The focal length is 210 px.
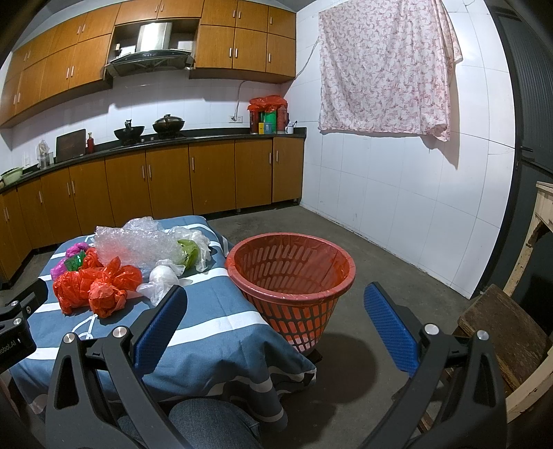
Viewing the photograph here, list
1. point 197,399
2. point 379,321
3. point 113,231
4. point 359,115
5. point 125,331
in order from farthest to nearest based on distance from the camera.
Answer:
point 359,115
point 113,231
point 197,399
point 379,321
point 125,331

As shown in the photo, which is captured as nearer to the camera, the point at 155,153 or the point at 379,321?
the point at 379,321

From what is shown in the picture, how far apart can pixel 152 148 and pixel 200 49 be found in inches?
42.32

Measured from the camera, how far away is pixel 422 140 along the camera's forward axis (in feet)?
3.41

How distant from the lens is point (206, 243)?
0.47 meters

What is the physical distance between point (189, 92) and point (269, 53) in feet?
3.12

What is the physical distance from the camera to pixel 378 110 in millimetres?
1248

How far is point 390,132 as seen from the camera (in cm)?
122.4

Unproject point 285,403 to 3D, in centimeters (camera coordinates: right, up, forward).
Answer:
(2.8, -57.6, 50.4)

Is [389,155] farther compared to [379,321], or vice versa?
[389,155]

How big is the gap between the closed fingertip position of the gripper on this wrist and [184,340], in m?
0.22

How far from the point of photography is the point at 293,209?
2274 millimetres

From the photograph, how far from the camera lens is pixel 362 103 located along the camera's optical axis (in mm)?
1360

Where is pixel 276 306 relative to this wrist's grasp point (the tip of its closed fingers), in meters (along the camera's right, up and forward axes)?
(-0.002, -0.113, 0.239)

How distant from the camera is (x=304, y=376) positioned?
361 mm

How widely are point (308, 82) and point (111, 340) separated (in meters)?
2.37

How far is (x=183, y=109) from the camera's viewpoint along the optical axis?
1885 mm

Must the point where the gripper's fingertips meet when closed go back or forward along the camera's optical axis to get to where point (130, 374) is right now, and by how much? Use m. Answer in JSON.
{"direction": "back", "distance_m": 0.087}

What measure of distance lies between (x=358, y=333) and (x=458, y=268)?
825 mm

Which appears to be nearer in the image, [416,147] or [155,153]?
[416,147]

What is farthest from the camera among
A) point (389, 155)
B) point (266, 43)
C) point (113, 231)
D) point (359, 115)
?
point (266, 43)

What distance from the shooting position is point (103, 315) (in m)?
0.24

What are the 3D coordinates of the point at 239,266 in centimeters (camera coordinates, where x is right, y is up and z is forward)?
(-8.5, -9.5, 46.9)

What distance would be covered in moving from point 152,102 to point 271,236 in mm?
2146

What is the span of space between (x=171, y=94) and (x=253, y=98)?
3.127 feet

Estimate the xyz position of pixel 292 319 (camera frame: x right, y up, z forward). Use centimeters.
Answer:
(3.0, -18.4, 38.5)

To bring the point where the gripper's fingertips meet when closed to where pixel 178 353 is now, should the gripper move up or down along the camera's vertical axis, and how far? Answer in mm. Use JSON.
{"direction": "down", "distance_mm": 139}
